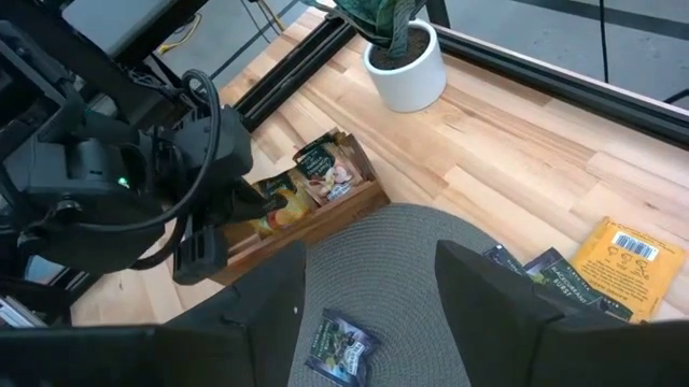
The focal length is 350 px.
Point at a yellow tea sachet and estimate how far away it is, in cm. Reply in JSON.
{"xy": [628, 263], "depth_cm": 29.4}
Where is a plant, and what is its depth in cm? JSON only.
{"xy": [374, 25], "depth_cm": 39.4}
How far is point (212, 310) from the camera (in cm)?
6.2
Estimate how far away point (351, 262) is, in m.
0.41
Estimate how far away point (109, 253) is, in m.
0.22
